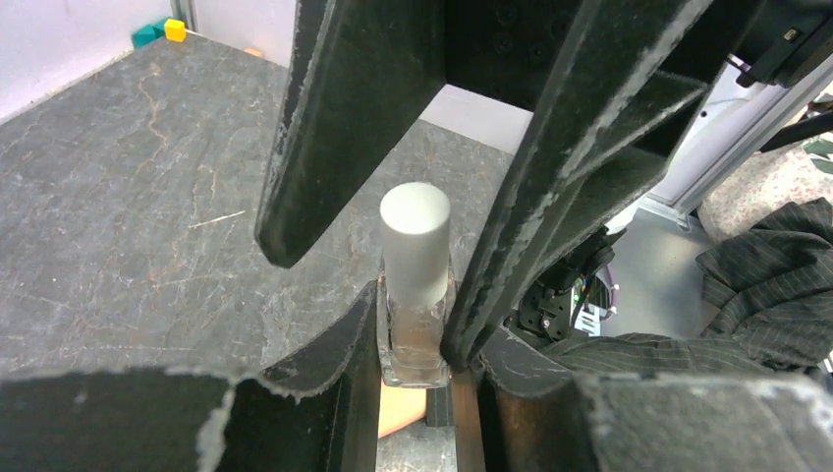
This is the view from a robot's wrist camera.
the white cap end-to-end length	0.03 m
distance between the bottle at pixel column 415, row 294 and the yellow block at pixel column 175, row 27	0.86 m
